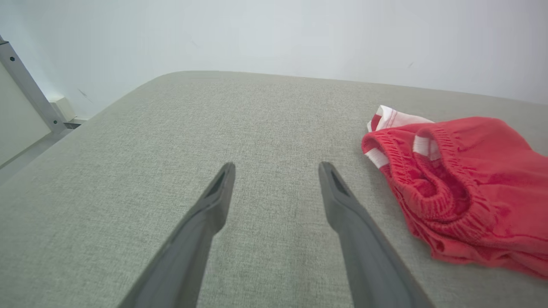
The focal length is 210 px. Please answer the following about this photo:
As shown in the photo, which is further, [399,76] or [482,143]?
[399,76]

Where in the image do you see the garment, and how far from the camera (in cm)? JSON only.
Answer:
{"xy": [466, 188], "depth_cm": 14.0}

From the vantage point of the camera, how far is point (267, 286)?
13.9 centimetres

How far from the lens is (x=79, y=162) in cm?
21.8

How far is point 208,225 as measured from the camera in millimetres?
78

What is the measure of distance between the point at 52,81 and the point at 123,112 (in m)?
0.73

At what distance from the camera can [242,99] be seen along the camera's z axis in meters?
0.31

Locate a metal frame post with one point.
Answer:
(26, 85)

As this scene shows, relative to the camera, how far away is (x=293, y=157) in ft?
0.71

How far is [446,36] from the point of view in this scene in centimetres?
48.9

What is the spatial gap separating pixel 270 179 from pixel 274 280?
0.280 ft

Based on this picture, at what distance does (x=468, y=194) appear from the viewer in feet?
0.48

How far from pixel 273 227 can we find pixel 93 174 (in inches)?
7.57

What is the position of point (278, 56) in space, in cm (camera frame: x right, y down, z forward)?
(1.1, -30.1, 57.3)

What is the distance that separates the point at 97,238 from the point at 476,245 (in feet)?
0.92

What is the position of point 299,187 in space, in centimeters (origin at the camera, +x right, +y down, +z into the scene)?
(2.2, 2.2, 19.0)

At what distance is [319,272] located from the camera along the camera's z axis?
0.474 feet

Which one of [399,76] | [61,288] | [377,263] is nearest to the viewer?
[377,263]

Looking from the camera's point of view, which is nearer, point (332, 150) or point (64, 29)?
point (332, 150)
